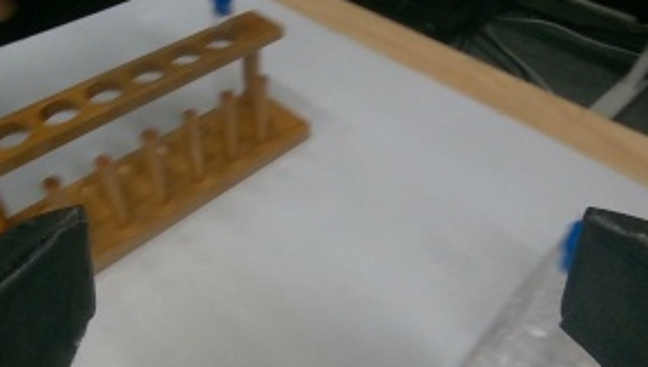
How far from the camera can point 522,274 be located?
1.050ft

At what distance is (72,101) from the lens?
0.27 m

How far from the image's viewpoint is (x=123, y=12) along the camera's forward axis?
0.53m

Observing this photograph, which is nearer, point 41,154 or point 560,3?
point 41,154

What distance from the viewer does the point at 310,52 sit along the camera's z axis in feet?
1.61

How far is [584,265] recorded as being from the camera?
8.6 centimetres

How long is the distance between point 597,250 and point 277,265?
9.44 inches

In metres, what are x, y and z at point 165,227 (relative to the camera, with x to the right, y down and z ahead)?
(-0.107, 0.030, 0.317)

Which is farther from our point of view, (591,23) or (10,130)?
(591,23)

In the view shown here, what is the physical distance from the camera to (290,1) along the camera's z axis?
608mm

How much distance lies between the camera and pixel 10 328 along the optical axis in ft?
0.20

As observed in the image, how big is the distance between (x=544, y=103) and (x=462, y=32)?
1357 mm

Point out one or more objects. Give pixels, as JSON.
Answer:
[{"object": "rack", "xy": [130, 121]}]

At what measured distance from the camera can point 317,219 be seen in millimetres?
338

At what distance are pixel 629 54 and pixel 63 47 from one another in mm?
1868

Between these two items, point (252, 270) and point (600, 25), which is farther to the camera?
point (600, 25)

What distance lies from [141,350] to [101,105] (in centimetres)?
14.2

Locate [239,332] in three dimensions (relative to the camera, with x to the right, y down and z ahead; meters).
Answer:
(-0.049, 0.086, 0.273)
